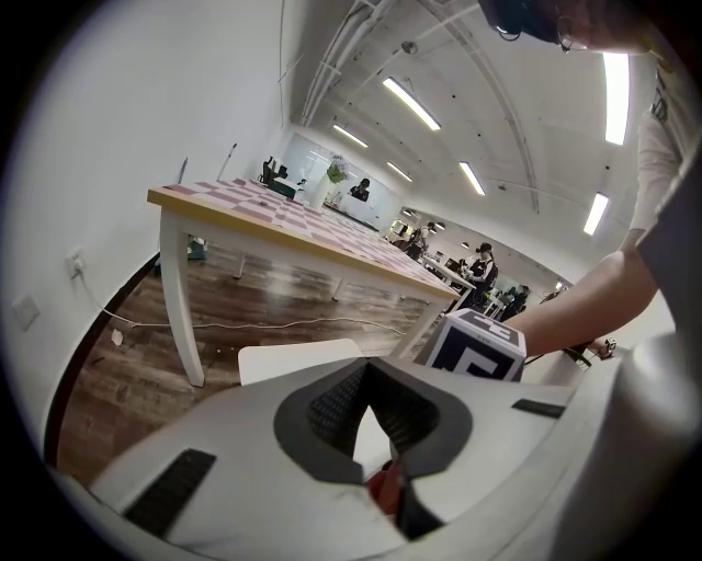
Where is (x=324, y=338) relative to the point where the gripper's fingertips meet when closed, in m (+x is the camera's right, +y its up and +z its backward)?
(-0.257, -0.332, -0.975)

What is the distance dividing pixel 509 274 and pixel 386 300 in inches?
164.01

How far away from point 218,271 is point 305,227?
46.38 inches

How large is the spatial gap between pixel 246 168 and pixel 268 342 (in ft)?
9.131

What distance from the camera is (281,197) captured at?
2.115 ft

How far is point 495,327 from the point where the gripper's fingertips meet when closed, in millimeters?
101

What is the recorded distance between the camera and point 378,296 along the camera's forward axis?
207.0 cm

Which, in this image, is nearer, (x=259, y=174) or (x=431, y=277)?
(x=431, y=277)

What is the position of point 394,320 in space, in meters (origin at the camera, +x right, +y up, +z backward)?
(0.358, -0.420, -1.744)

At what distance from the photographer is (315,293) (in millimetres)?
1494

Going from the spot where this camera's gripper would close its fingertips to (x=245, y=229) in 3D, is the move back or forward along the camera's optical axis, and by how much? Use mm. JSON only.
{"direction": "forward", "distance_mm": 157}

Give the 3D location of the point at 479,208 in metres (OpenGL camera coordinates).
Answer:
(3.271, 2.009, -3.820)

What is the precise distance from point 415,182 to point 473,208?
203.5 cm

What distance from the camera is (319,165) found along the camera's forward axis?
3865 mm

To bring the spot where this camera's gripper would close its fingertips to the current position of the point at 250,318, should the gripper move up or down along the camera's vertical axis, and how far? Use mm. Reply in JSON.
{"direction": "down", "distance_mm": 176}

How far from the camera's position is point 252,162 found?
2.227 m

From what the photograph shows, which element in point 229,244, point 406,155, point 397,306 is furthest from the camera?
point 406,155

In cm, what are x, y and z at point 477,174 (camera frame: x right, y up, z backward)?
(296.8, 272.5, -330.8)

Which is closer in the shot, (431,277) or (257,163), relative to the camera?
(431,277)

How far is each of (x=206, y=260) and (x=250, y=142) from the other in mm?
1884

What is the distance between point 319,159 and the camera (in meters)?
3.799

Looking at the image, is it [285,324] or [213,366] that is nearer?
[213,366]

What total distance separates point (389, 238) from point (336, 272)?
4.831 metres

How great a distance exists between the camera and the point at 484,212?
12.343 ft

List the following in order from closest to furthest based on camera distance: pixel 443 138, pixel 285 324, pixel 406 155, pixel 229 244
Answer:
pixel 229 244 < pixel 285 324 < pixel 443 138 < pixel 406 155

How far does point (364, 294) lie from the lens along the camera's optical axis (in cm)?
194.0

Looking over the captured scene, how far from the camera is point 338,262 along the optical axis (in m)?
0.369
